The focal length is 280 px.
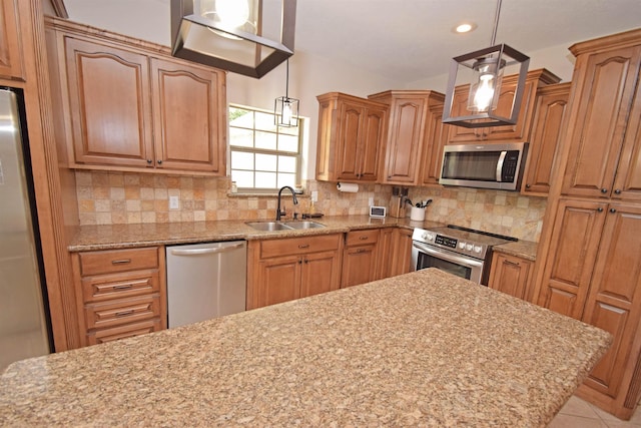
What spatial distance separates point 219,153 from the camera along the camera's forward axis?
2.27 meters

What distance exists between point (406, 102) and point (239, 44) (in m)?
2.59

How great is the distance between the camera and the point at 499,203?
283cm

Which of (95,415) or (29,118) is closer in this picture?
(95,415)

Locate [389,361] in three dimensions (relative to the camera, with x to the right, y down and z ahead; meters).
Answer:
(0.18, 0.39, 0.75)

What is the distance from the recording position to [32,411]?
0.54 metres

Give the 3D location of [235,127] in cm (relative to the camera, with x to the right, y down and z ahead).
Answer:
(-83, -84, 274)

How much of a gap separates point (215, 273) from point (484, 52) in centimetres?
203

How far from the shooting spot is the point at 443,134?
296 centimetres

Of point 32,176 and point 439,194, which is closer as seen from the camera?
point 32,176

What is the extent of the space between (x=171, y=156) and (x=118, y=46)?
0.74 metres

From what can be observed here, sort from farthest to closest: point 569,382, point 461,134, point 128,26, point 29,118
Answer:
1. point 461,134
2. point 128,26
3. point 29,118
4. point 569,382

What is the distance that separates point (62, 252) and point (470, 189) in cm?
347

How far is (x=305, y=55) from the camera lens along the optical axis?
2.90 meters

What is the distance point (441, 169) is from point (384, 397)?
8.83ft

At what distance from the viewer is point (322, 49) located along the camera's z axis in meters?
2.83

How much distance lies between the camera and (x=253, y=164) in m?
2.91

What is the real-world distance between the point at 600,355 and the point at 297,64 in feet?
9.84

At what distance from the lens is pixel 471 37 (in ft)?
7.90

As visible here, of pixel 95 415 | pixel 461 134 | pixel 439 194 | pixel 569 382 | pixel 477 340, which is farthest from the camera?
pixel 439 194

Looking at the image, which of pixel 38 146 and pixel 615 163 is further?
pixel 615 163

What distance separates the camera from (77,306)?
171 cm

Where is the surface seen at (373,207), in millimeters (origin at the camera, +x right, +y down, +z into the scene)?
(645, -74, 3447)
